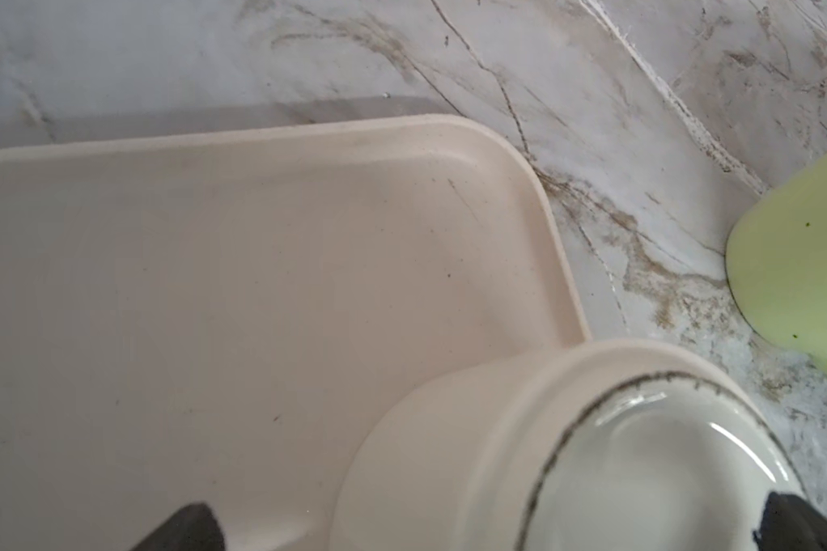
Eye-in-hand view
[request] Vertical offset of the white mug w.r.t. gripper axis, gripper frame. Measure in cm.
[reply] 1.9cm up
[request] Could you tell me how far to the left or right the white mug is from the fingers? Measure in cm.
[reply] 0.9cm right
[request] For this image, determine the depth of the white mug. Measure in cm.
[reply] approximately 8.0cm
